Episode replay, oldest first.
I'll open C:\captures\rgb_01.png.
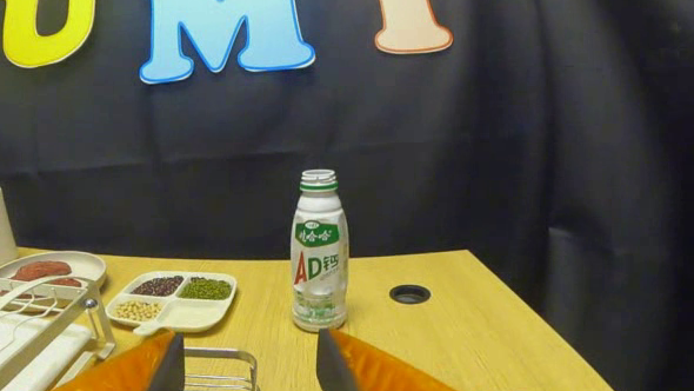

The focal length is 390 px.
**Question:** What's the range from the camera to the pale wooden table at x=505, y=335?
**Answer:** approximately 385 mm

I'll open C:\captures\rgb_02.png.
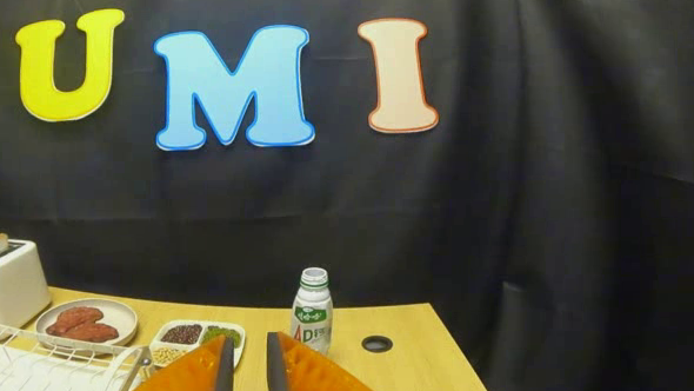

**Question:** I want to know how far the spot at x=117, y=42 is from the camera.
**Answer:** approximately 680 mm

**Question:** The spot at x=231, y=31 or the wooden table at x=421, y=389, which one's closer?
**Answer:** the wooden table at x=421, y=389

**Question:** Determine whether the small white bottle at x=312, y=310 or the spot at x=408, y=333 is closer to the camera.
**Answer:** the small white bottle at x=312, y=310

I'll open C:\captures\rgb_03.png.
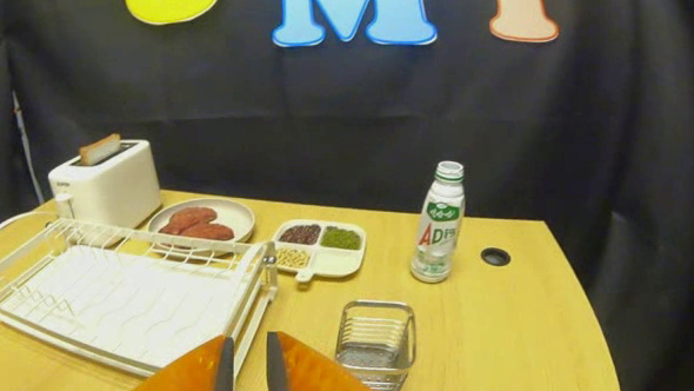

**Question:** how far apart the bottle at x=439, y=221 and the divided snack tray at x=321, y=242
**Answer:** approximately 216 mm

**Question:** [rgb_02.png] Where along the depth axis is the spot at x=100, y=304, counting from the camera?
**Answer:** approximately 635 mm

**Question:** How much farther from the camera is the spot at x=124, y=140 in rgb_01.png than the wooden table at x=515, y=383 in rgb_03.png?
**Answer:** 270 mm

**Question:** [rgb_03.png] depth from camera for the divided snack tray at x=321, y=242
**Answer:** approximately 647 mm

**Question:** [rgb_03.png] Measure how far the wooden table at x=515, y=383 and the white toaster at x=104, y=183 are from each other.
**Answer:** approximately 698 mm

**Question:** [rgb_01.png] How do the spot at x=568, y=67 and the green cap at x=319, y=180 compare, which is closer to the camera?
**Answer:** the green cap at x=319, y=180

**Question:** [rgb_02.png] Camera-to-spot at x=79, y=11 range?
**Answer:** approximately 639 mm

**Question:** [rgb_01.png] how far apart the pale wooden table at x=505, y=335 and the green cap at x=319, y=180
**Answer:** approximately 288 mm

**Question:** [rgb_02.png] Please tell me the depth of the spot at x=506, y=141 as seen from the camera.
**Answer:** approximately 863 mm

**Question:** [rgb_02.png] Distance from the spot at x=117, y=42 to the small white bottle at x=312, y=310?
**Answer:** approximately 750 mm

